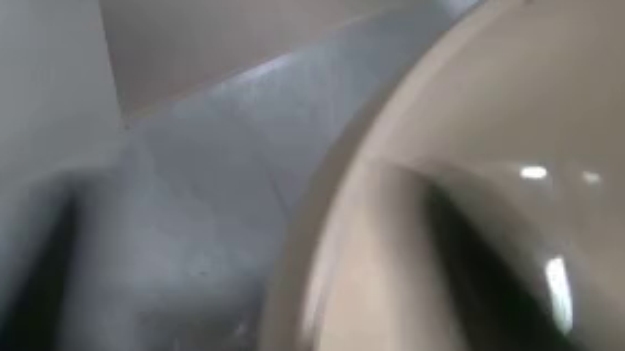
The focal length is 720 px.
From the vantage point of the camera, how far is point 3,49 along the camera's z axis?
314 mm

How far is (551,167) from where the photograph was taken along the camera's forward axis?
0.580 ft

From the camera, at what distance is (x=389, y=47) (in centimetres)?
78.1

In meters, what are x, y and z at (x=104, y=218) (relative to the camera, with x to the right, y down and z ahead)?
(-0.202, 0.041, 0.675)

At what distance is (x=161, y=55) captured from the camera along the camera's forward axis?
622mm

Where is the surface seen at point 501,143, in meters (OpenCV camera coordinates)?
(0.039, -0.006, 0.158)

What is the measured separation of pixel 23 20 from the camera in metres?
0.30

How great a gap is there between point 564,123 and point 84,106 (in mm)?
348

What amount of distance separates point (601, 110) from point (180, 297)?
1.846 feet

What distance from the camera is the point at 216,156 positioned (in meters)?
0.71

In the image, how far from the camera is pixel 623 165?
18.7cm

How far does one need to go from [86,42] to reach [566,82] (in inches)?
10.06

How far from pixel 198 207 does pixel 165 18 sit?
0.19 metres

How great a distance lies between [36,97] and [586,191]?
0.31 metres

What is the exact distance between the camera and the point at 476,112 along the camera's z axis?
15.1cm

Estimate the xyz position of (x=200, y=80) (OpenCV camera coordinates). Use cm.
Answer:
(-10.1, -8.4, 63.6)

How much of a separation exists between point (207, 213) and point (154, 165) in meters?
0.07

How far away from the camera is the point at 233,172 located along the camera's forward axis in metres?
0.72
